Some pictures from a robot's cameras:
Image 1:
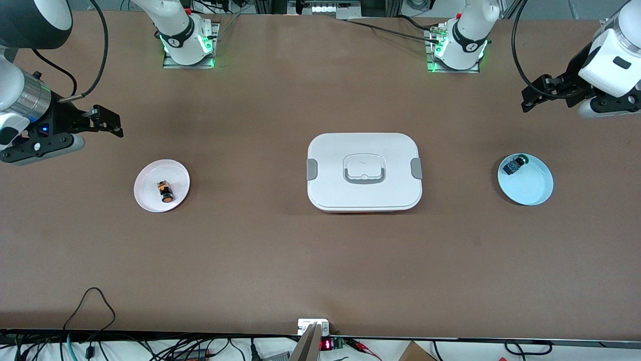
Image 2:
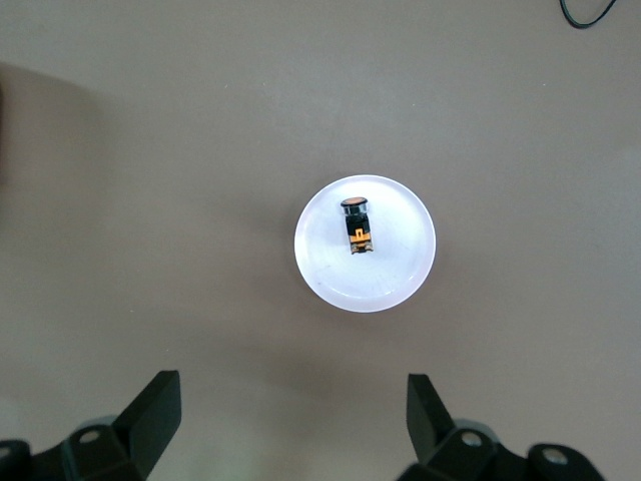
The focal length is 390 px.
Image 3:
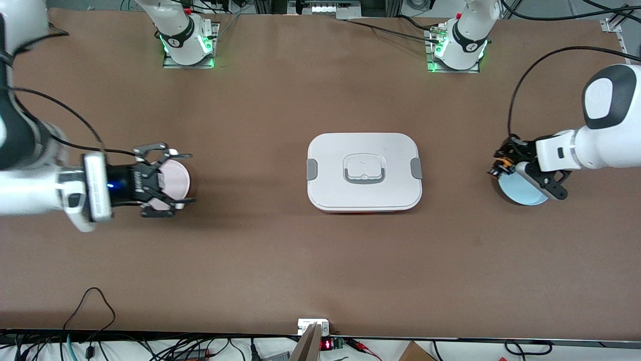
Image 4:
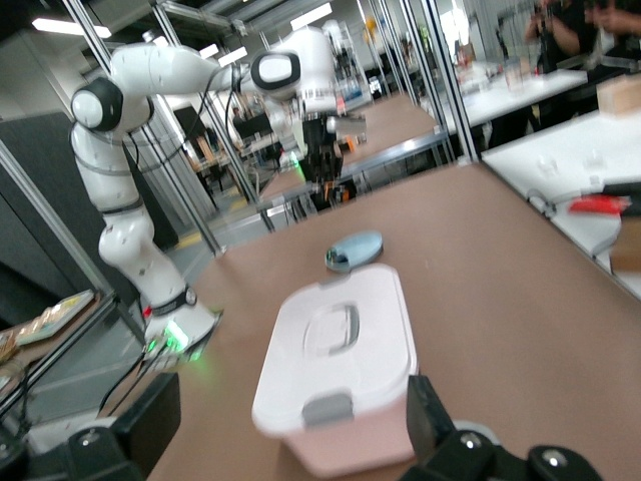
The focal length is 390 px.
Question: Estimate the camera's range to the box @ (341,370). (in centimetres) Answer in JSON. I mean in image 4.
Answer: {"estimate_cm": 53.2}

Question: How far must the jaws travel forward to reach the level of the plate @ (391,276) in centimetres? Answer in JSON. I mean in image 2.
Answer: {"estimate_cm": 36.6}

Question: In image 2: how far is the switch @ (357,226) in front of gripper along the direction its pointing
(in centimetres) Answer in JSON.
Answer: {"estimate_cm": 33.1}

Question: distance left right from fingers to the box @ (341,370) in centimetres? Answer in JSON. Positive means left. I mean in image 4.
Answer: {"left_cm": -4.0}

